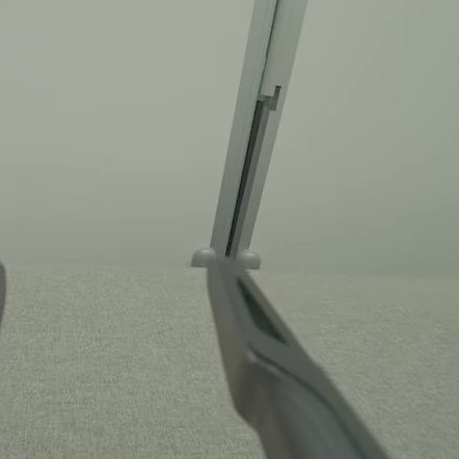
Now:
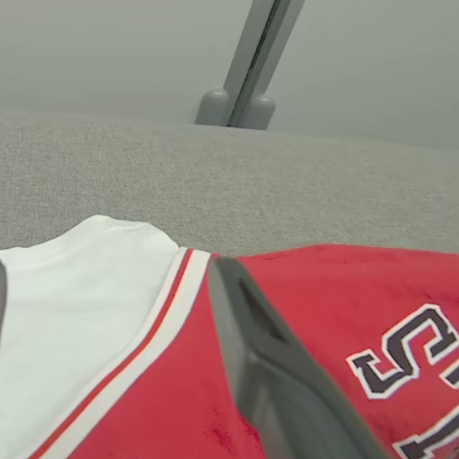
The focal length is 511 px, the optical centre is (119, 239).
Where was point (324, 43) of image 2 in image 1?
[293, 202]
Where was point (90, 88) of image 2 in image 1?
[90, 254]
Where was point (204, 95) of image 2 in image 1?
[193, 253]
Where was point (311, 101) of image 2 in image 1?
[292, 254]
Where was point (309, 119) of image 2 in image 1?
[294, 271]
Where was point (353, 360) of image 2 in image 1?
hidden
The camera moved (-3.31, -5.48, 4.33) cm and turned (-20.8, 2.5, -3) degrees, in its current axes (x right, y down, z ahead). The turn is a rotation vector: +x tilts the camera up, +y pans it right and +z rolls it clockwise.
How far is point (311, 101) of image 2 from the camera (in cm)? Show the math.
In image 1: (292, 254)
Lens distortion: small
Without the rotation = (292, 254) rotated by (20.8, -2.5, 3) degrees = (280, 72)
Parallax in x = 280 - 311 = -31 px
Pixels from centre = 280 - 119 = 161 px
Depth = (focal length * move right - pixels from centre * move ahead) / parallax = (511 * (-3.31) - 161 * 4.33) / (-31) = (-1691.41 - 697.13) / (-31) = -2388.54 / (-31) = 77.0 cm
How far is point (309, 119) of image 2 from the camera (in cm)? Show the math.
In image 1: (294, 271)
Lens distortion: small
Without the rotation = (294, 271) rotated by (20.8, -2.5, 3) degrees = (279, 91)
Parallax in x = 279 - 309 = -30 px
Pixels from centre = 279 - 119 = 160 px
Depth = (focal length * move right - pixels from centre * move ahead) / parallax = (511 * (-3.31) - 160 * 4.33) / (-30) = (-1691.41 - 692.8) / (-30) = -2384.21 / (-30) = 79.5 cm
